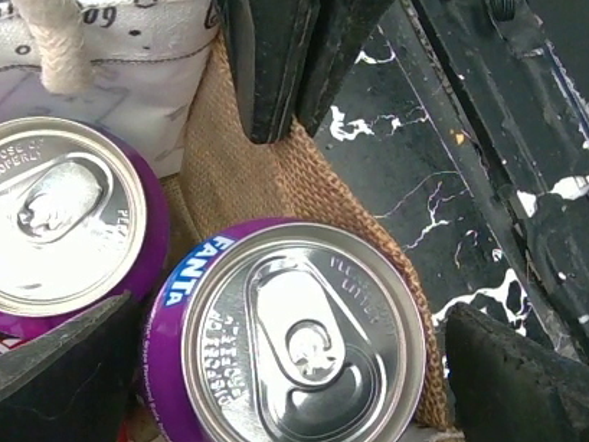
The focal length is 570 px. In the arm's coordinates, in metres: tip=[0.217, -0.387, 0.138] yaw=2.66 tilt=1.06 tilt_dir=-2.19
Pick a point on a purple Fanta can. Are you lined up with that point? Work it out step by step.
Purple Fanta can: pixel (301, 350)
Where the gripper would land if it went straight down: (290, 317)
Error right in the picture ≈ -0.006 m
Error up in the picture ≈ -0.008 m
Picture right, in the arm's axes = (cos(yaw), sin(yaw)) = (cos(2.66), sin(2.66)) = (-0.886, 0.463)
Picture up, in the arm's axes = (-sin(yaw), cos(yaw)) = (-0.463, -0.886)
Move = error right × picture right + error up × picture up = -0.006 × (-0.886, 0.463) + (-0.008) × (-0.463, -0.886) = (0.009, 0.004) m
Goal = tip + move = (0.217, -0.387) + (0.009, 0.004) = (0.226, -0.383) m
Length of the move = √(0.009² + 0.004²) = 0.010 m
Lined up (within 0.02 m)? 0.010 < 0.02, so yes
